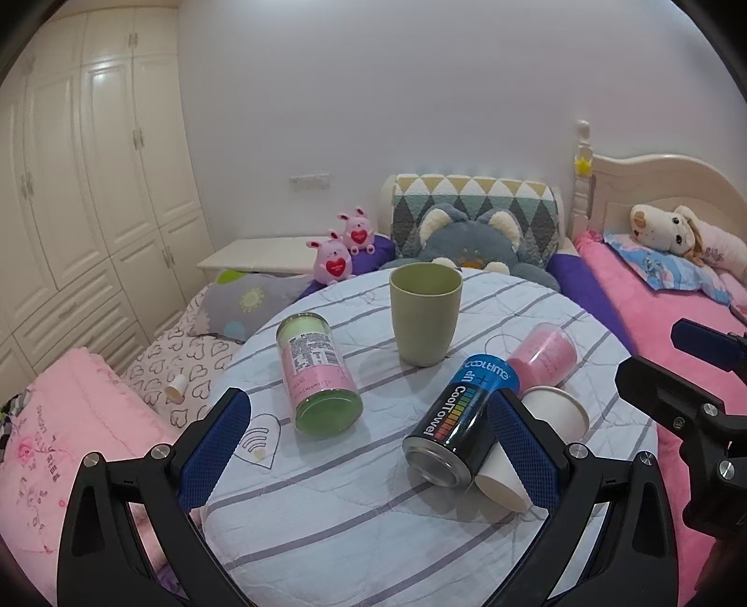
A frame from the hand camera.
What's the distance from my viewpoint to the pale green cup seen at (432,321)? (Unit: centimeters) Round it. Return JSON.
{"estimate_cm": 28}
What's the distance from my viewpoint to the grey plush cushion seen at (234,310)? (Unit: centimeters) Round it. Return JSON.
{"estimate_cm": 109}
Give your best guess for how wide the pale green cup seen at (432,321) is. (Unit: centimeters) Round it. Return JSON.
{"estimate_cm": 7}
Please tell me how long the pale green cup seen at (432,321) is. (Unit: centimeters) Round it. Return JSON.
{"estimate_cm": 12}
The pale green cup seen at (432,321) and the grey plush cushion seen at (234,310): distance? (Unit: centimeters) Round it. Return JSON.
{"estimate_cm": 101}
